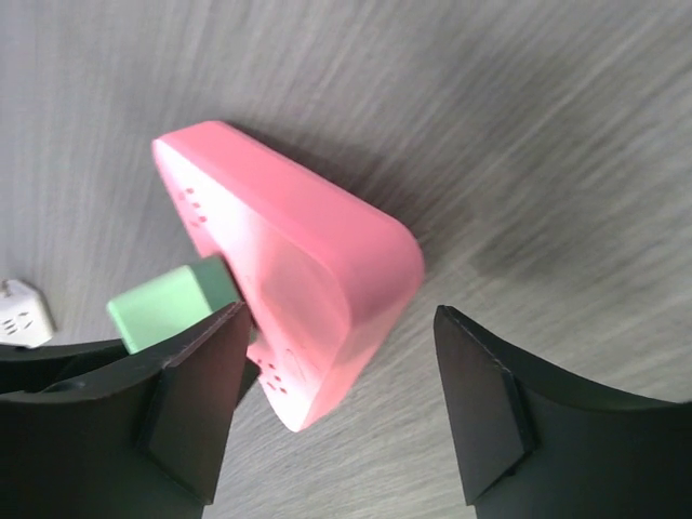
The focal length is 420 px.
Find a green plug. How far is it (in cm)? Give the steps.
Location: (161, 306)
Edge pixels: (117, 329), (230, 275)
Size in pixels = √((230 - 117)² + (329 - 275)²) = 125 px
Physical size ≈ 4.6 cm
Depth = focal length × physical size / size in pixels = 420 × 4.6 / 125 = 15.5 cm
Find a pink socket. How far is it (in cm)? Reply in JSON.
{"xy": [292, 238], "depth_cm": 12.9}
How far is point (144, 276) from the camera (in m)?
0.302
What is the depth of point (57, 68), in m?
0.256
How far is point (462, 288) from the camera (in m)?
0.168
